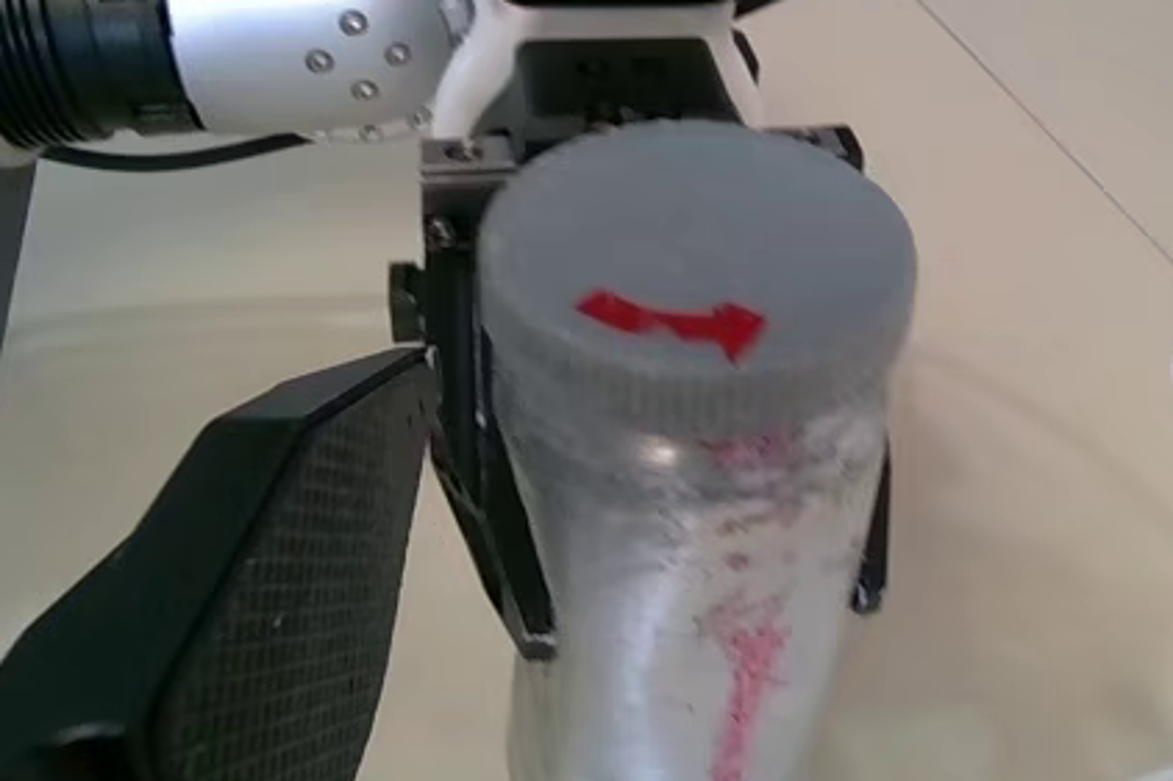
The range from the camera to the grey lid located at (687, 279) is 10 cm.
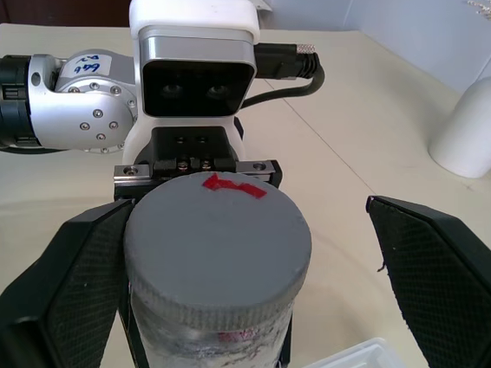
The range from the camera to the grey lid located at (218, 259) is 8 cm.
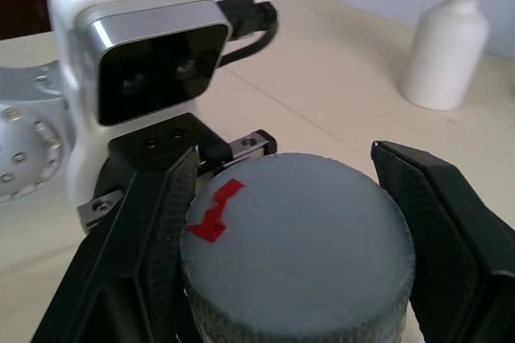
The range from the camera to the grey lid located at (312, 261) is 7 cm.
